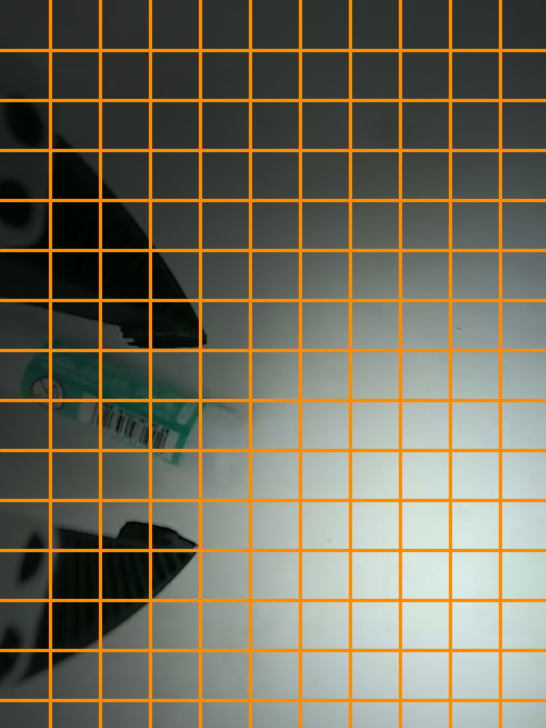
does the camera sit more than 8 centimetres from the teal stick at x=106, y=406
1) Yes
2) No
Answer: 1
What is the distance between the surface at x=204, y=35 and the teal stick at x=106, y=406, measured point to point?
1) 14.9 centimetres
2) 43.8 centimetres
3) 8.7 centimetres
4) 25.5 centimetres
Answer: 1
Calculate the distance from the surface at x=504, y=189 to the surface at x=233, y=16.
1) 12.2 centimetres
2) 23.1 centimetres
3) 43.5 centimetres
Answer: 1
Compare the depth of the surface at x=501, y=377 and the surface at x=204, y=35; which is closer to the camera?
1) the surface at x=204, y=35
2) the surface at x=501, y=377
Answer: 2
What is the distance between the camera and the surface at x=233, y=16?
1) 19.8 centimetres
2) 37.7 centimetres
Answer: 1
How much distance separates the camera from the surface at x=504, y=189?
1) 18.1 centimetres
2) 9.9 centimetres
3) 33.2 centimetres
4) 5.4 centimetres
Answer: 1
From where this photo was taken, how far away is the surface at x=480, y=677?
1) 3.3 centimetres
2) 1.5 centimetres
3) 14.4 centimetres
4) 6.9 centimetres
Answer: 3
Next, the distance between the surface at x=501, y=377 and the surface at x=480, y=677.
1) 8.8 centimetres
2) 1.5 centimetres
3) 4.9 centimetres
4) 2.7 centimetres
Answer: 1
